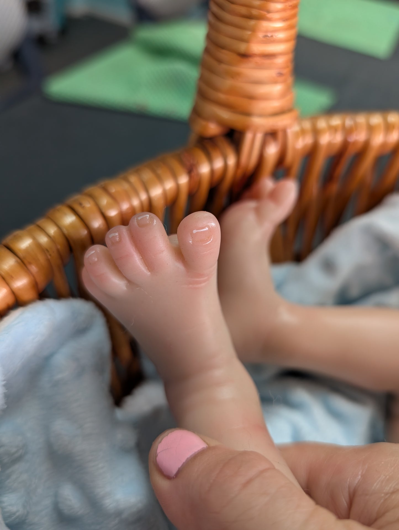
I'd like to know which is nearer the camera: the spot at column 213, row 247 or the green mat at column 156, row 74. It's the spot at column 213, row 247.
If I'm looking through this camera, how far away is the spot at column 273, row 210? The spot at column 273, row 210 sits about 53.3 cm away.
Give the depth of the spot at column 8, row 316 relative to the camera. 41.1 cm from the camera.
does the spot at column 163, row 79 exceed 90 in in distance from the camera no
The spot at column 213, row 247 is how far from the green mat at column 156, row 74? That's roughly 78.2 cm.
